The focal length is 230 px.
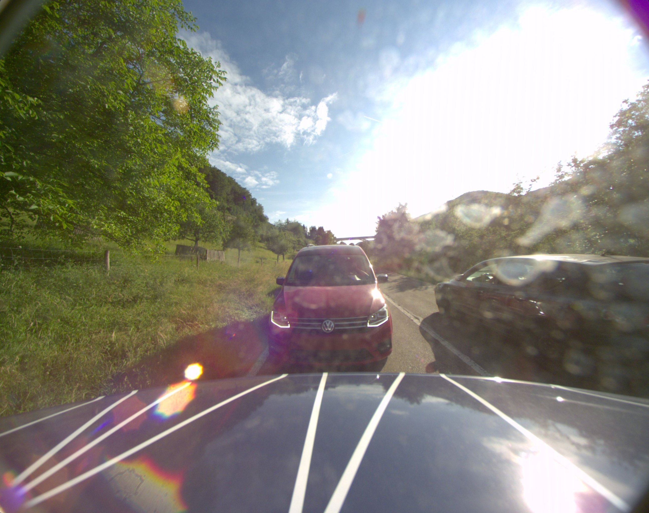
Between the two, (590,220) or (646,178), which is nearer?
(646,178)

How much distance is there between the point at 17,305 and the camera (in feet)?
12.3

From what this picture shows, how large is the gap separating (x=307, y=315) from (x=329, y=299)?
492 millimetres

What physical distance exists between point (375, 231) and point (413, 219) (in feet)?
18.7

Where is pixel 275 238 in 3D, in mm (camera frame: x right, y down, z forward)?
(-7180, -2949, 32512)

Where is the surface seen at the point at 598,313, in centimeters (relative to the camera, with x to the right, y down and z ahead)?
(292, 58, 245)

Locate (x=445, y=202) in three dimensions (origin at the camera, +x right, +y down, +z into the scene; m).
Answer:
(12.38, -5.84, 23.57)

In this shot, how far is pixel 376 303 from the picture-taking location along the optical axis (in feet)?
11.0

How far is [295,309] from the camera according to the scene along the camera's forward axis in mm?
3134

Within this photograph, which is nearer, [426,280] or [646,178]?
[646,178]

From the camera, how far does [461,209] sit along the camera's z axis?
2043 centimetres

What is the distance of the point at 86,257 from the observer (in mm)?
8690

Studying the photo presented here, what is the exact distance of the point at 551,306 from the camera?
297 centimetres

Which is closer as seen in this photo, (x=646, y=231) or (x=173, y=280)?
(x=646, y=231)

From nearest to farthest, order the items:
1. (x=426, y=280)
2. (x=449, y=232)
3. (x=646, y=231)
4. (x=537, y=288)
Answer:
(x=537, y=288)
(x=646, y=231)
(x=426, y=280)
(x=449, y=232)

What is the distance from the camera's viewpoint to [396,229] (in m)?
31.6

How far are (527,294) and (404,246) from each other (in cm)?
2614

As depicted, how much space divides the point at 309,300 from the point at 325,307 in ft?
1.11

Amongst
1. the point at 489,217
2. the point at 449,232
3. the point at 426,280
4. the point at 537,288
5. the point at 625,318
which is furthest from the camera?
the point at 489,217

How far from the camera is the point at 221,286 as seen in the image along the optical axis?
28.7 ft

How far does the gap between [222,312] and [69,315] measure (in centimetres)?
283

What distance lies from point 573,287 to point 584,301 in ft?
0.92

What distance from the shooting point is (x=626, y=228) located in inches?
199
